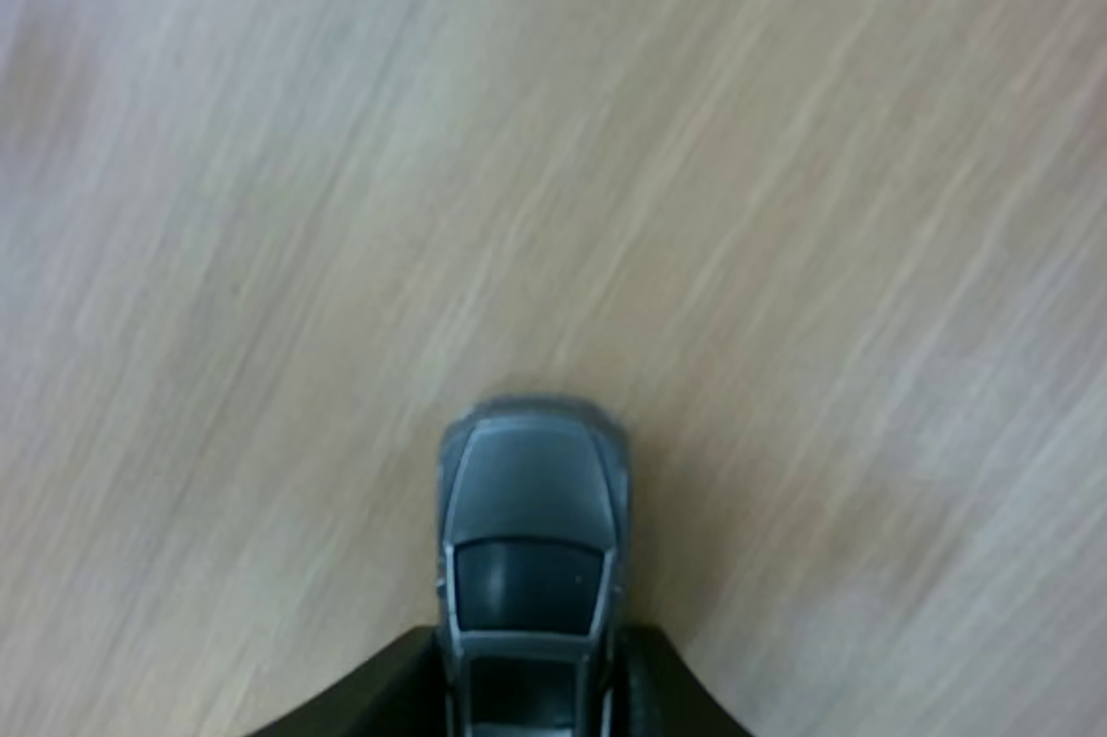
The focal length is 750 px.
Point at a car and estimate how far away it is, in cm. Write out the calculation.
Position in the image: (528, 620)
Edge pixels: (442, 619), (622, 619)
Span in pixels = 622 - 442 = 180 px
Actual span: about 2.4 cm
Distance from the camera = focal length * actual span / span in pixels = 750 * 2.4 / 180 = 10.0 cm
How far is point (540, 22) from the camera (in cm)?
9.6
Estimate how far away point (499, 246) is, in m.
0.10
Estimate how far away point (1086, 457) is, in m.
0.11
